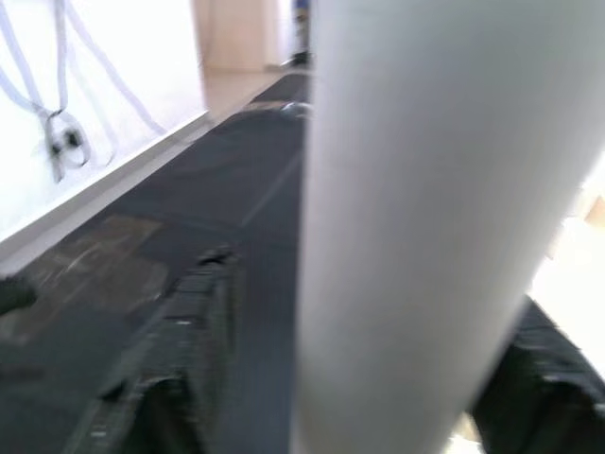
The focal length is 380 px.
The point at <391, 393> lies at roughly 0.064 metres from the camera.
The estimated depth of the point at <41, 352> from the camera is 0.231 metres.
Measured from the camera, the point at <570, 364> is 0.060 metres away.
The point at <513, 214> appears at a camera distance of 0.047 metres.
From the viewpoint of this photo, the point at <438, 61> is 0.040 metres away.
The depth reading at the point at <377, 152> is 0.047 metres.
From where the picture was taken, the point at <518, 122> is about 0.041 metres away.
